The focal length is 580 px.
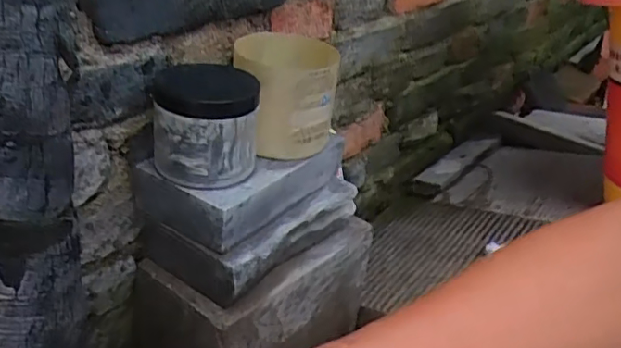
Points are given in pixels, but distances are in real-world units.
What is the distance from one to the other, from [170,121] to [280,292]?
193mm

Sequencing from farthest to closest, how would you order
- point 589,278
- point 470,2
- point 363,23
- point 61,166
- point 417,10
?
point 470,2 > point 417,10 > point 363,23 > point 61,166 > point 589,278

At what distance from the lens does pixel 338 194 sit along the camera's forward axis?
0.612 metres

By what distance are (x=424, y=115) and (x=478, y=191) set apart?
0.161 meters

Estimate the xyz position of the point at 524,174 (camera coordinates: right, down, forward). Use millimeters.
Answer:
(382, 1, 1036)

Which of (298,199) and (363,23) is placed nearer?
(298,199)

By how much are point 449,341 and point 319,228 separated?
311mm

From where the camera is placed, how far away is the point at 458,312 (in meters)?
0.307

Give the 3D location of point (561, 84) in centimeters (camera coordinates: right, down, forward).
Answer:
(58.5, -20.9, 135.0)

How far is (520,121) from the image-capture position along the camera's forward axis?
123.6 centimetres

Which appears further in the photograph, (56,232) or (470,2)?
(470,2)

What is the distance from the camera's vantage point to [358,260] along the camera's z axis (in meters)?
0.652

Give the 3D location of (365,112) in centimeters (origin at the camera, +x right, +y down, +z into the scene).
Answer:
(8.0, -9.0, 84.4)

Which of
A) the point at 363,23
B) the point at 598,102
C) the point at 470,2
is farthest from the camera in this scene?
the point at 598,102

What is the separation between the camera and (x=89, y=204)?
510 mm

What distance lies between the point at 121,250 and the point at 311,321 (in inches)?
8.33

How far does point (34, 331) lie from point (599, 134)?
1048 mm

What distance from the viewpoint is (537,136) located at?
1167 mm

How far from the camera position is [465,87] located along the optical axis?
110.8 centimetres

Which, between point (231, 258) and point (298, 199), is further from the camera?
point (298, 199)

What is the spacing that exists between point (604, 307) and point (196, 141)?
0.316m

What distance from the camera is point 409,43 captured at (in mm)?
876

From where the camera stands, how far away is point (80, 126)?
47.8 centimetres
